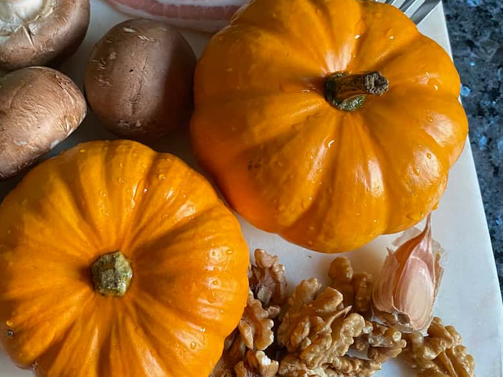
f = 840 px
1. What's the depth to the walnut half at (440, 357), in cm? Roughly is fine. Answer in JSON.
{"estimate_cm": 32}
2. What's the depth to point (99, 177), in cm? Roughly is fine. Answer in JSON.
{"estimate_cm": 29}
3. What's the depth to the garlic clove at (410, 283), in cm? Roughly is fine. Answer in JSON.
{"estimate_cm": 31}
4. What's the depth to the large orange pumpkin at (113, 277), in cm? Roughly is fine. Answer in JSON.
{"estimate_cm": 27}
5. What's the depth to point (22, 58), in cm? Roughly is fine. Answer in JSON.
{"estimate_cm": 33}
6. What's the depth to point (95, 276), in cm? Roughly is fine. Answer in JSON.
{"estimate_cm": 27}
